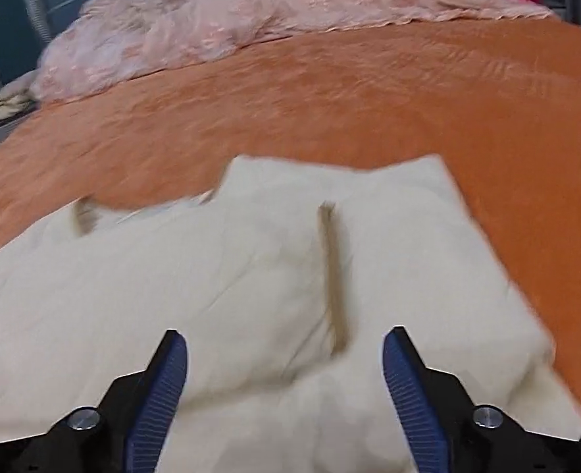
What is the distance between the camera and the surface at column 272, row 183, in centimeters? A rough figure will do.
33cm

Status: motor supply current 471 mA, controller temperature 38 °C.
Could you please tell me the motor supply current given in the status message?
The motor supply current is 471 mA.

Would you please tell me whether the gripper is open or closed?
Open

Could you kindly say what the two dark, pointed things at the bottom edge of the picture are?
The gripper's fingers

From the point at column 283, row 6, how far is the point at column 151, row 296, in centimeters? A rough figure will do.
104cm

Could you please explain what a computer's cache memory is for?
Cache memory keeps frequently used data close to the processor so it can be reached more quickly.

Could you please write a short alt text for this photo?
Black gripper fingers are held over a cream cloth item lying on an orange-brown surface.

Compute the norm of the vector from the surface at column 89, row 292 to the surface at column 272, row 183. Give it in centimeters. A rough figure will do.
17cm

